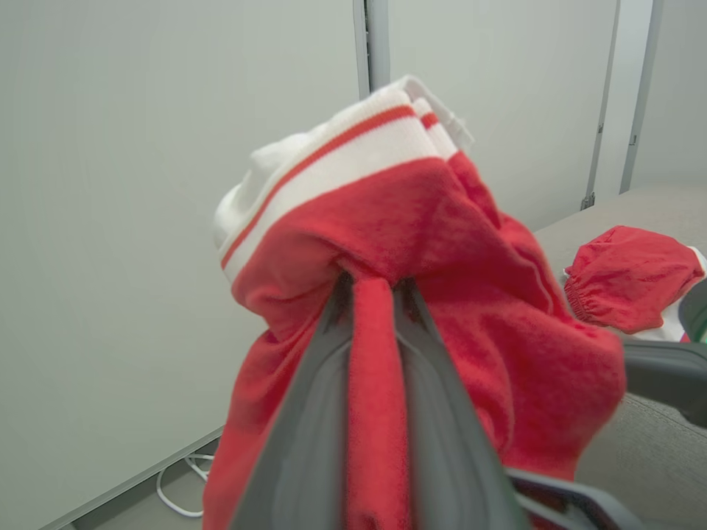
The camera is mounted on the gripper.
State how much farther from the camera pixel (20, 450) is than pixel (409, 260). 45.8 centimetres.
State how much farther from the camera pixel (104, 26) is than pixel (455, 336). 35.6 centimetres.
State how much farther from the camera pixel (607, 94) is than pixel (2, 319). 69.6 centimetres.
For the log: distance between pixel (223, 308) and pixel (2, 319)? 28.5 centimetres.
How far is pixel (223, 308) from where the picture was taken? 65.9 centimetres.
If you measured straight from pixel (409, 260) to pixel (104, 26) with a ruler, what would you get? 56.3 centimetres.
